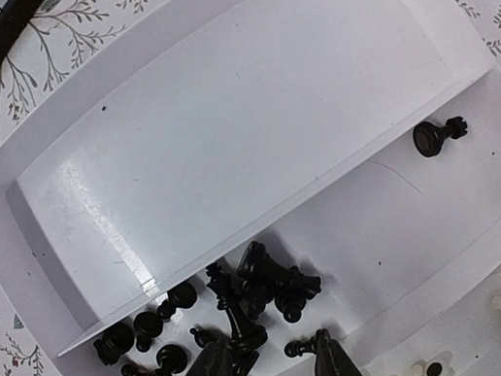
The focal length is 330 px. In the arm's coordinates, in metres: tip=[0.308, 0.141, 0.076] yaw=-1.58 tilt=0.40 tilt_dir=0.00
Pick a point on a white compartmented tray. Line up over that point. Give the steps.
White compartmented tray: pixel (194, 143)
Where the gripper would land: (270, 289)
Error right in the image ≈ -0.036 m
Error up in the image ≈ 0.071 m
Image right, in the arm's axes = (cos(yaw), sin(yaw)) = (cos(-1.58), sin(-1.58)) = (-0.009, -1.000)
Image up, in the arm's axes = (-sin(yaw), cos(yaw)) = (1.000, -0.009)
Move = error right · image right + error up · image up = -0.036 · (-0.009, -1.000) + 0.071 · (1.000, -0.009) = (0.071, 0.035) m
New position = tip + move = (0.308, 0.141) + (0.071, 0.035) = (0.379, 0.176) m
Distance to move = √(0.071² + 0.035²) = 0.079 m
Lined up to begin with (within 0.02 m)? 0.079 ≥ 0.02, so no
